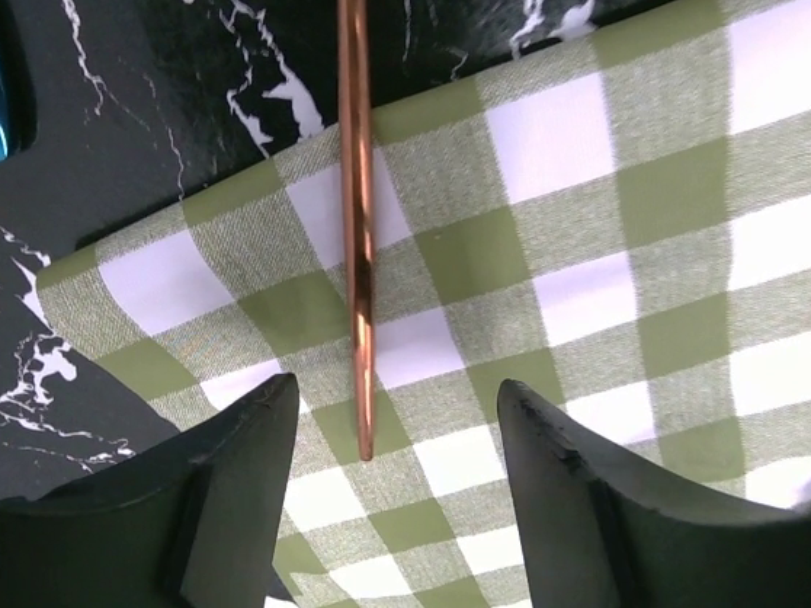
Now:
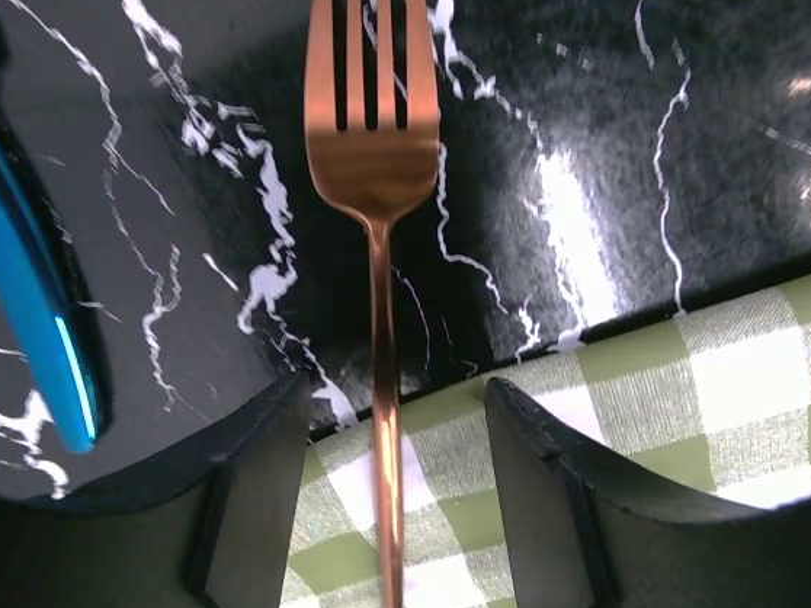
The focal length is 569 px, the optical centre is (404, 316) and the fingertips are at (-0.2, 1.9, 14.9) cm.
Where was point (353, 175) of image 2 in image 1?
out of view
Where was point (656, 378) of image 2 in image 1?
[684, 59]
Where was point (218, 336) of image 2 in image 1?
[152, 5]
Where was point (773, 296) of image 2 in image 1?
out of view
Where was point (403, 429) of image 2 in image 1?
[375, 141]
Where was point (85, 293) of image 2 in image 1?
out of view
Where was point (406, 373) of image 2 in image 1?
[381, 65]
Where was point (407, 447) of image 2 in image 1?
[380, 164]
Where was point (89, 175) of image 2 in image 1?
out of view
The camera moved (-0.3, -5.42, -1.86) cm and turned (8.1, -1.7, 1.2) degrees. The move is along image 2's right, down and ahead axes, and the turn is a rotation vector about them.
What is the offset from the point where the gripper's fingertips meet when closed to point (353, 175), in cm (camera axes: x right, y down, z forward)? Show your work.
Match in image 1: out of view, so can't triangulate
Estimated depth ≈ 12.9 cm
Right of the camera = (x − centre x) × depth / focal length = (353 − 404) × 12.9 / 569 = -1.2 cm
Down from the camera = (y − centre y) × depth / focal length = (175 − 316) × 12.9 / 569 = -3.2 cm
Offset = (right, down, depth) − fingertips = (-1.2, -3.2, 12.9) − (-0.2, 1.9, 14.9) = (-1.0, -5.1, -2.0) cm
Between the fingers? no
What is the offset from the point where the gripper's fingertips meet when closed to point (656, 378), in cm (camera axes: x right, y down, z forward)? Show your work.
Match in image 1: (684, 59)
Lens distortion: small
With the camera's turn undone = (684, 59) rotated by (-8.1, 1.7, -1.2) degrees = (686, 142)
Parallax in y = 142 − 378 = -236 px
Pixels from centre = 142 − 316 = -174 px
Depth = (focal length × move down − pixels from centre × move ahead) / parallax = (569 × (-5.42) − (-174) × (-1.86)) / (-236) = (-3083.98 − 323.64) / (-236) = -3407.62 / (-236) = 14.4 cm
Right of the camera = (x − centre x) × depth / focal length = (656 − 404) × 14.4 / 569 = 6.4 cm
Down from the camera = (y − centre y) × depth / focal length = (378 − 316) × 14.4 / 569 = 1.6 cm
Offset = (right, down, depth) − fingertips = (6.4, 1.6, 14.4) − (-0.2, 1.9, 14.9) = (6.6, -0.3, -0.5) cm
Between the fingers? no
